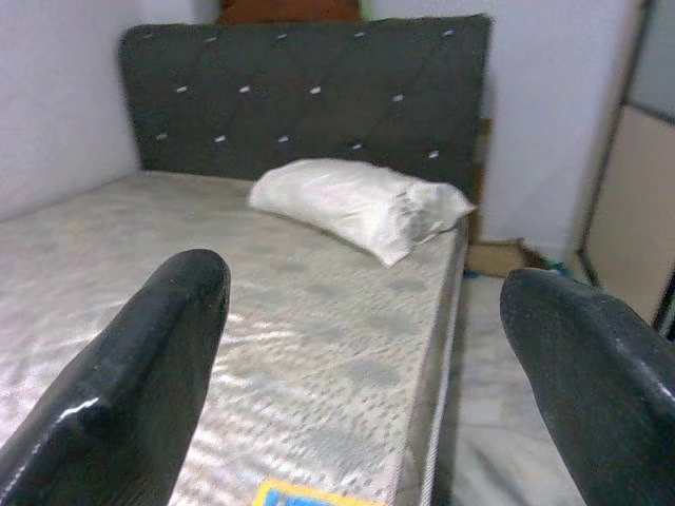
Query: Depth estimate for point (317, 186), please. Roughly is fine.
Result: The depth is 1154 millimeters.
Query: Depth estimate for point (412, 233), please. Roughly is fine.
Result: The depth is 1009 millimeters.
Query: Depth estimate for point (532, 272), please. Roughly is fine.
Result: The depth is 91 millimeters.
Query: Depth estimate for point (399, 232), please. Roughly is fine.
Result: The depth is 996 millimeters.
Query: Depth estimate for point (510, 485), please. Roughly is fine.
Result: The depth is 895 millimeters.
